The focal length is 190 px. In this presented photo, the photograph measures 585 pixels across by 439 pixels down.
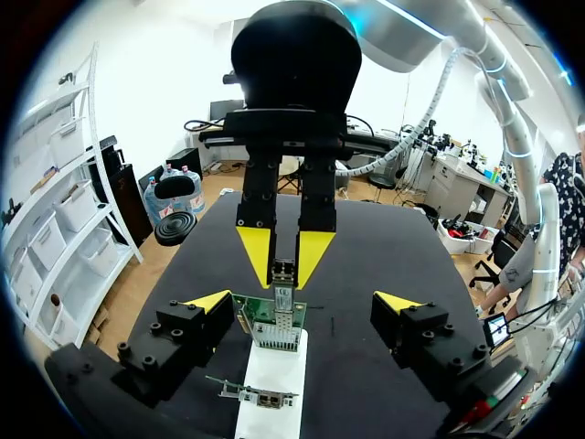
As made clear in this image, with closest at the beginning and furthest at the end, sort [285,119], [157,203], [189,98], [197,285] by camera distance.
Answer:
[285,119]
[197,285]
[157,203]
[189,98]

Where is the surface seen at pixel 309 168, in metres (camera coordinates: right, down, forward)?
(0.005, -0.036, 0.122)

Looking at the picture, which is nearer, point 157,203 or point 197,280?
point 197,280

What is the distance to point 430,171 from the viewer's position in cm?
198.1

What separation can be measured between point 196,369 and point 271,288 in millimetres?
197

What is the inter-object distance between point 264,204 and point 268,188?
1.0 cm

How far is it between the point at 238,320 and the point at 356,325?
19.2 cm

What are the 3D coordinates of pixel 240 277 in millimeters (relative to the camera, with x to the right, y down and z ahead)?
(-115, 102, 342)

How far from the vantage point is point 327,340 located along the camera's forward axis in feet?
0.835

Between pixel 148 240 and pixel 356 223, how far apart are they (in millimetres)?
1878

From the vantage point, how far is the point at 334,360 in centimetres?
22.7

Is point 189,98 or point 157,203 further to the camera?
point 189,98

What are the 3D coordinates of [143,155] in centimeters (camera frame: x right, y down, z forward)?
(-175.6, -75.1, 149.2)

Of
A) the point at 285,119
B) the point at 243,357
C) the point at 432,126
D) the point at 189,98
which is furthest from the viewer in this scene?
the point at 189,98

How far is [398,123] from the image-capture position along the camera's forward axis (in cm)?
234.7

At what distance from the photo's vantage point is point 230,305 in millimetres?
98

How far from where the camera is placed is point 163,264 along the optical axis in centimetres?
123.3

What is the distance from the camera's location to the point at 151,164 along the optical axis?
1.650 meters

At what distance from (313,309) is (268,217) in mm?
240

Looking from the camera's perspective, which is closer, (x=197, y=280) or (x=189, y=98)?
(x=197, y=280)

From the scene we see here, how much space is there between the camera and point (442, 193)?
1500mm

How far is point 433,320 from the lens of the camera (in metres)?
0.061

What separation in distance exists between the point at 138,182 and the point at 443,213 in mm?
3142
